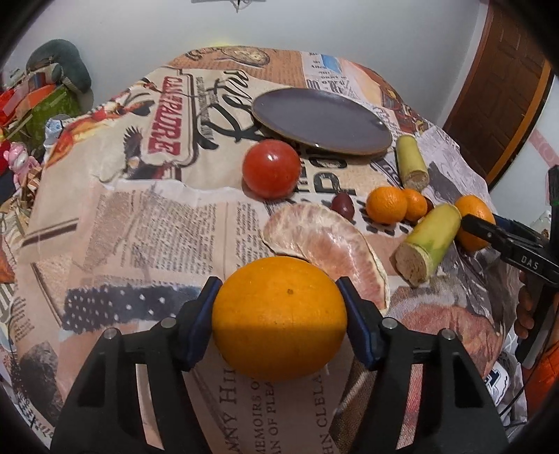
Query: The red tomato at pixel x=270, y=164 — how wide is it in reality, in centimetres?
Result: Roughly 4.5 centimetres.
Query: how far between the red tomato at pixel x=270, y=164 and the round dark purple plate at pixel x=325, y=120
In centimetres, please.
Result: Around 16.7 centimetres.
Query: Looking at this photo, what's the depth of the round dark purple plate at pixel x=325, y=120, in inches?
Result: The round dark purple plate at pixel x=325, y=120 sits about 10.7 inches away.
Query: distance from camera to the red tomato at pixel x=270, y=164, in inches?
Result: Maybe 6.2 inches.
